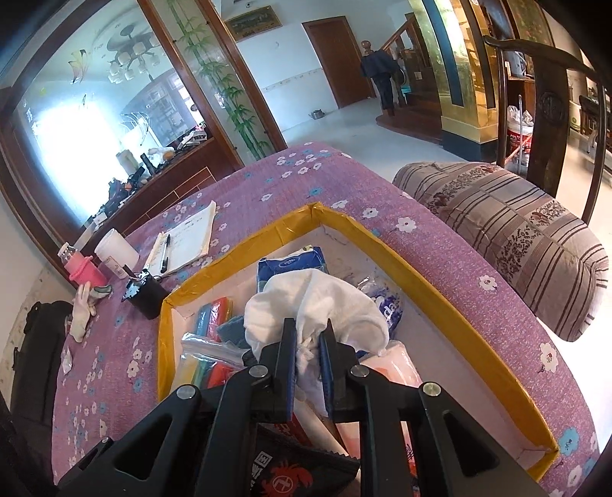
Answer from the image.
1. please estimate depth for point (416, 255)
206mm
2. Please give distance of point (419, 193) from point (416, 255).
515mm
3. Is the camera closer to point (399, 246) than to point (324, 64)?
Yes
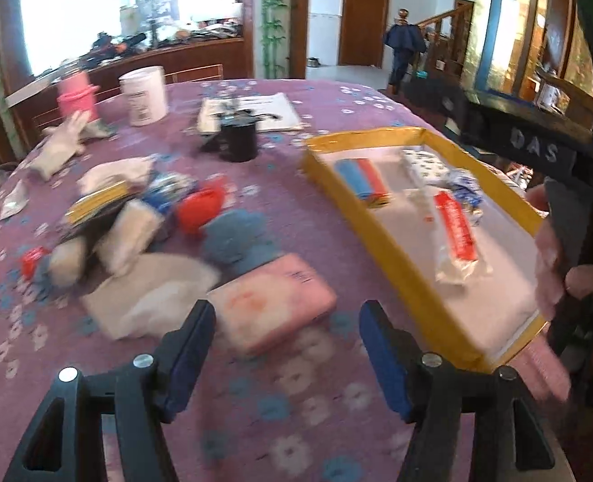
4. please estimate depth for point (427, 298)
183mm
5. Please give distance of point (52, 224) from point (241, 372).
318mm
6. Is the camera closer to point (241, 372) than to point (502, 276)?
Yes
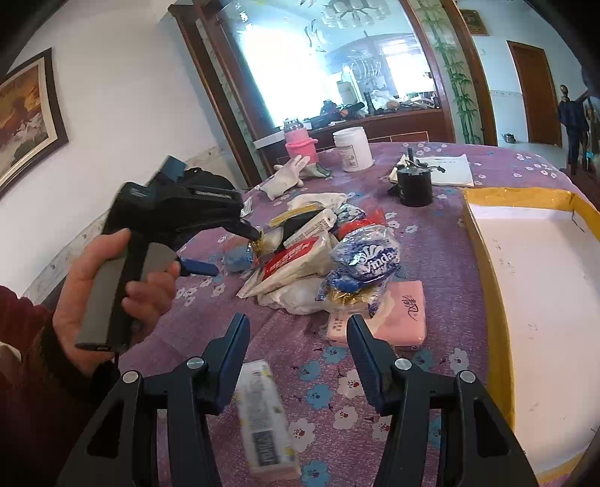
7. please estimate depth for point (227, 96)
1427mm
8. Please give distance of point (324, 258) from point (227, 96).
1849mm
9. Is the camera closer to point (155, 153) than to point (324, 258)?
No
